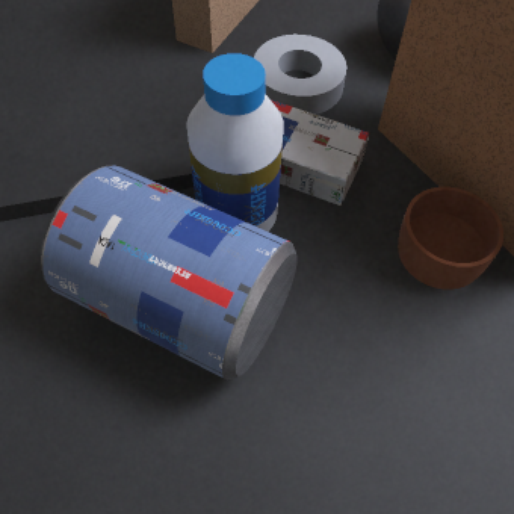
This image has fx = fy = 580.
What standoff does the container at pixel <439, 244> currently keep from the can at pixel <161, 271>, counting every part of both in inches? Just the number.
2.8

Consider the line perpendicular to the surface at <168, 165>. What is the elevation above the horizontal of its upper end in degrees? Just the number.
90

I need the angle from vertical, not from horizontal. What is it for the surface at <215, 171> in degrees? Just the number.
0

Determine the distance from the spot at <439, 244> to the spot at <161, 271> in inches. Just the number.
6.9

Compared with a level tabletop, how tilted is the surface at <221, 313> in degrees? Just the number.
38

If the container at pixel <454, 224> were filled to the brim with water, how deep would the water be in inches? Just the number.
0.9

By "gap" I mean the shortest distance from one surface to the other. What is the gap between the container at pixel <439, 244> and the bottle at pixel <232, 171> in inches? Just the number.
3.0

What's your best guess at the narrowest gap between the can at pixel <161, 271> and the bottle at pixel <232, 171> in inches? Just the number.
0.4

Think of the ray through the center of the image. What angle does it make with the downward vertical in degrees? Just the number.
32

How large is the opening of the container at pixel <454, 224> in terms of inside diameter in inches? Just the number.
2.0

